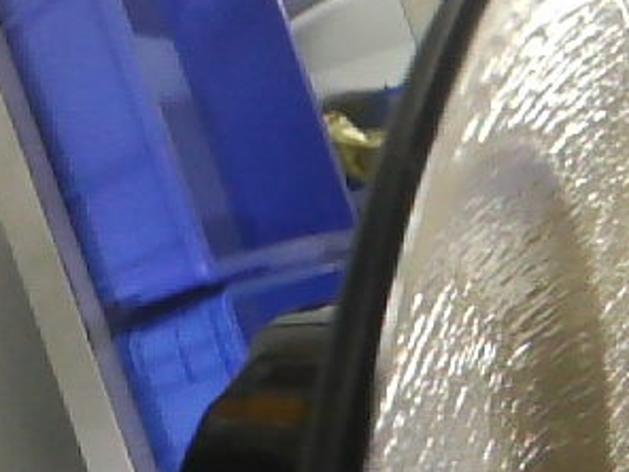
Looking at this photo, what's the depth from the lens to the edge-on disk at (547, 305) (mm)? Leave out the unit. 210
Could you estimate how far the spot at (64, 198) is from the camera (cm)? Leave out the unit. 98.2
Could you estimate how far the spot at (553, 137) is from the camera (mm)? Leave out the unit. 192
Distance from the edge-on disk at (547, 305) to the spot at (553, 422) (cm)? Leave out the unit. 2.8
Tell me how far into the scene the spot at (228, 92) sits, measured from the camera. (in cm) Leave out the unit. 123.8
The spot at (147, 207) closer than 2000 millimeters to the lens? Yes
